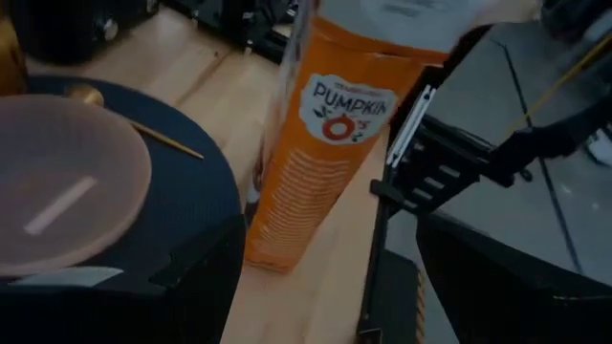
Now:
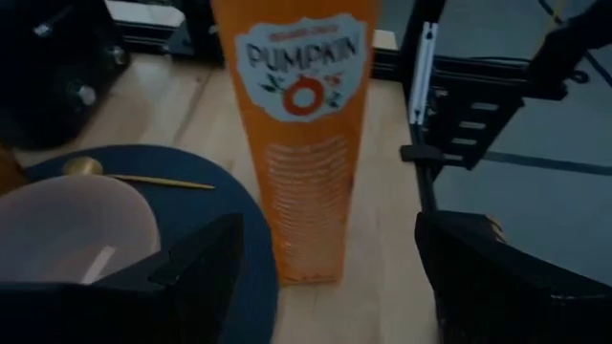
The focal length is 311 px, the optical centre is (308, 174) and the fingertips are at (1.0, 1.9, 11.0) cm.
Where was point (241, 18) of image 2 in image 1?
[323, 67]
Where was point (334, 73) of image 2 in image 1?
[365, 120]
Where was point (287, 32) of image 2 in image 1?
[349, 87]
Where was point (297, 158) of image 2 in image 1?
[311, 166]
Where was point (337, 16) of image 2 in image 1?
[385, 90]
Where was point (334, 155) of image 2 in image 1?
[337, 173]
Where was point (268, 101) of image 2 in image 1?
[312, 121]
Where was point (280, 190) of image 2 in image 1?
[284, 184]
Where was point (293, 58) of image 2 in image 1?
[344, 102]
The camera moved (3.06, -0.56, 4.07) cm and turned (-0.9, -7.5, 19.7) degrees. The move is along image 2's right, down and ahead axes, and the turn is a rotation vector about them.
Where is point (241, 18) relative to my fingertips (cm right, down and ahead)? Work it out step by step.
In image 1: (323, 67)
Lens distortion: small
Corrected for the turn = (323, 67) rotated by (0.9, 7.5, -19.7) degrees = (325, 55)
Disparity in x = 325 − 241 = 84 px
Pixels from centre = 325 − 308 = 17 px
Depth = (focal length × move right − pixels from centre × move ahead) ÷ disparity = (311 × 3.06 − 17 × 4.07) ÷ 84 = (951.66 − 69.19) ÷ 84 = 882.47 ÷ 84 = 10.5 cm
Right of the camera = (x − centre x) × depth ÷ focal length = (241 − 308) × 10.5 ÷ 311 = -2.3 cm
Down from the camera = (y − centre y) × depth ÷ focal length = (18 − 174) × 10.5 ÷ 311 = -5.3 cm
From the fingertips = (right, down, depth) − fingertips = (-2.3, -5.3, 10.5) − (1.0, 1.9, 11.0) = (-3.3, -7.2, -0.5) cm
Between the fingers? no
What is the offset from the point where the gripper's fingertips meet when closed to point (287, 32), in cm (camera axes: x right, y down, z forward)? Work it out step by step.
In image 1: (349, 87)
Lens distortion: small
Corrected for the turn = (349, 87) rotated by (0.9, 7.5, -19.7) degrees = (357, 64)
Disparity in x = 357 − 287 = 70 px
Pixels from centre = 357 − 308 = 49 px
Depth = (focal length × move right − pixels from centre × move ahead) ÷ disparity = (311 × 3.06 − 49 × 4.07) ÷ 70 = (951.66 − 199.43) ÷ 70 = 752.23 ÷ 70 = 10.7 cm
Right of the camera = (x − centre x) × depth ÷ focal length = (287 − 308) × 10.7 ÷ 311 = -0.7 cm
Down from the camera = (y − centre y) × depth ÷ focal length = (32 − 174) × 10.7 ÷ 311 = -4.9 cm
From the fingertips = (right, down, depth) − fingertips = (-0.7, -4.9, 10.7) − (1.0, 1.9, 11.0) = (-1.7, -6.8, -0.3) cm
Between the fingers? no
